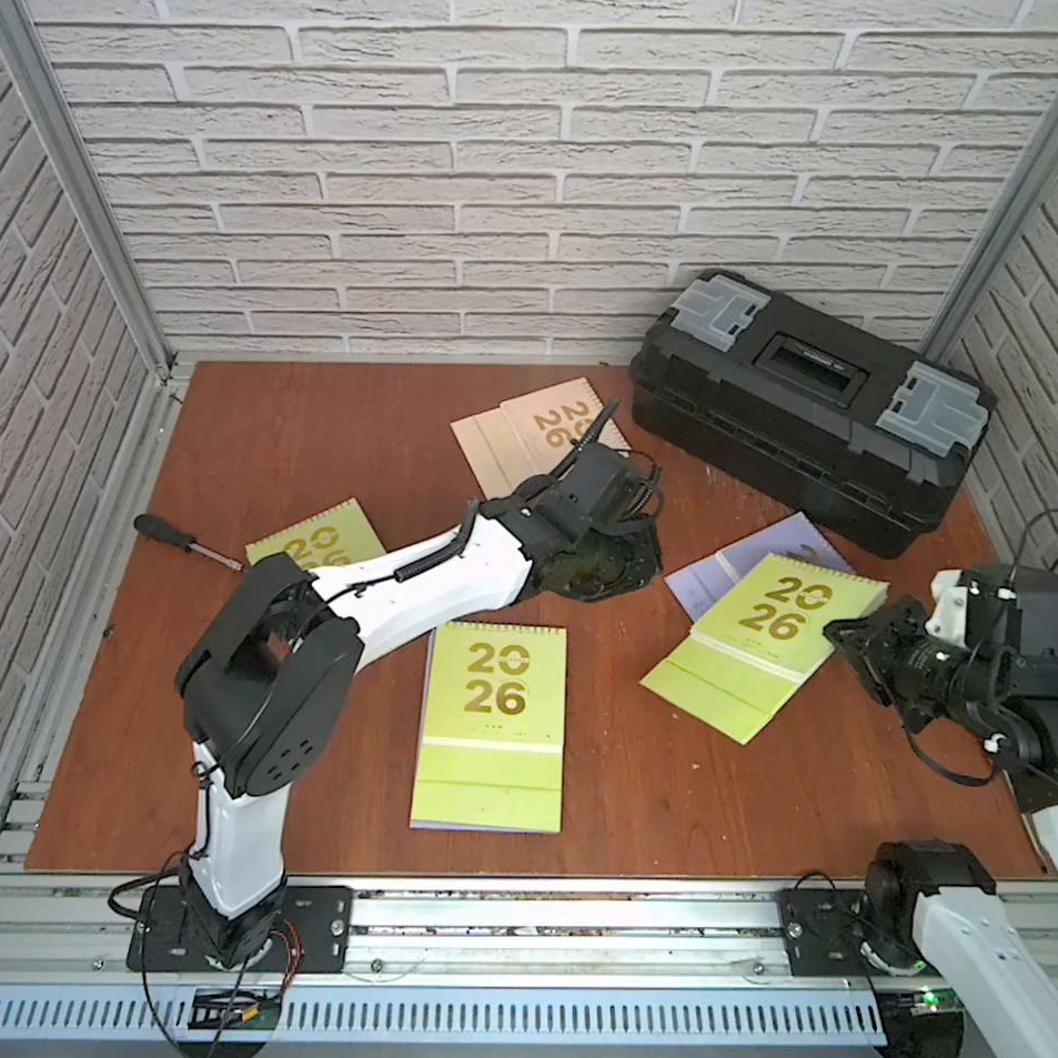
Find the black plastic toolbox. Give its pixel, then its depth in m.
(859, 435), 0.928 m
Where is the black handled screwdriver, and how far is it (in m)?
(154, 525), 1.030 m
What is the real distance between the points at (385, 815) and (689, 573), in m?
0.452
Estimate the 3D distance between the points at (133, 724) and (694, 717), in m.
0.602
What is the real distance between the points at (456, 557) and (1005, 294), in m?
0.926
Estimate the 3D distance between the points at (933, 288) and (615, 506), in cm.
76.3
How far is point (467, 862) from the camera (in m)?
0.799
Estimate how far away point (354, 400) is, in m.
1.188
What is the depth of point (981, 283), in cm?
111.8
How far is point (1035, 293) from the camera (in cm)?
103.2
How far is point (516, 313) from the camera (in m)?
1.216
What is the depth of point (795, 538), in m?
1.029
